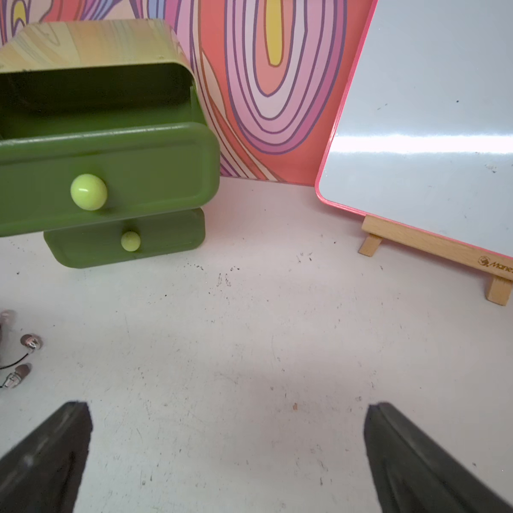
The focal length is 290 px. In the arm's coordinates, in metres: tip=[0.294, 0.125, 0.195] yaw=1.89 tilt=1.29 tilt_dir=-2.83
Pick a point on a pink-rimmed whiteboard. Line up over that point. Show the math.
Pink-rimmed whiteboard: pixel (492, 143)
Spot straight below the gripper: below the image
Gap right in the image ≈ 0.297 m
Gap up in the image ≈ 0.290 m
Image right, in the arm's axes = (cos(yaw), sin(yaw)) = (cos(1.89), sin(1.89)) = (-0.314, 0.949)
Image up, in the arm's axes = (-sin(yaw), cos(yaw)) = (-0.949, -0.314)
Move = gap right × image right + gap up × image up = 0.297 × (-0.314, 0.949) + 0.290 × (-0.949, -0.314) = (-0.368, 0.191) m
Target = tip + move = (0.294, 0.125) + (-0.368, 0.191) = (-0.074, 0.316) m
Length of the move = √((-0.368)² + 0.191²) = 0.415 m
Lined up before the move (within 0.02 m)? 0.415 ≥ 0.02, so no
